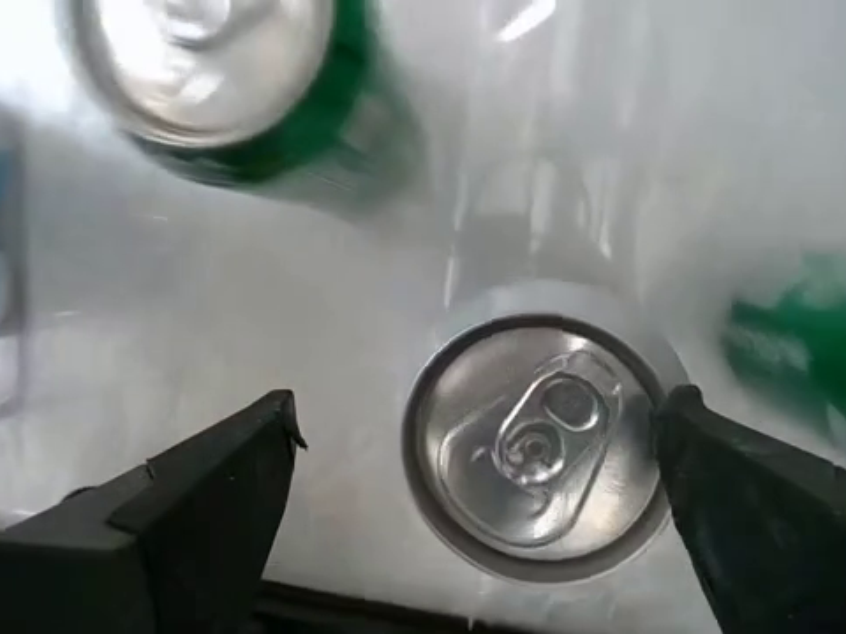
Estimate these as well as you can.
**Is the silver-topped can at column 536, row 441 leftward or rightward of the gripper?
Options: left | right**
right

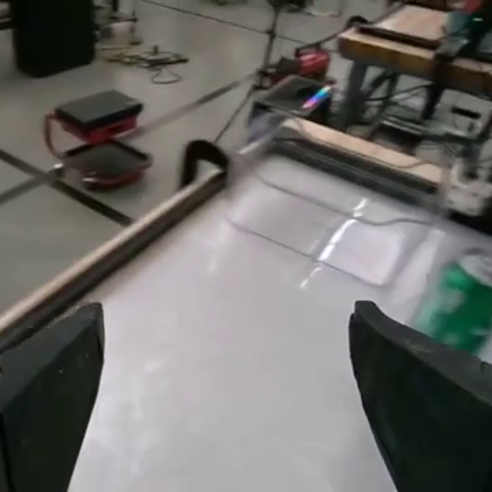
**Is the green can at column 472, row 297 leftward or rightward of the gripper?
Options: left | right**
right

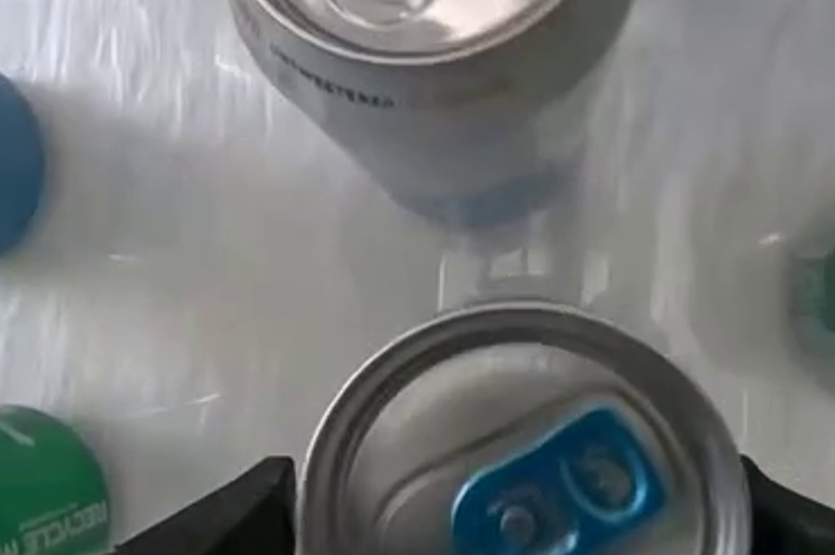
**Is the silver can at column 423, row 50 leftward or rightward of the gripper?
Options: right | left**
left

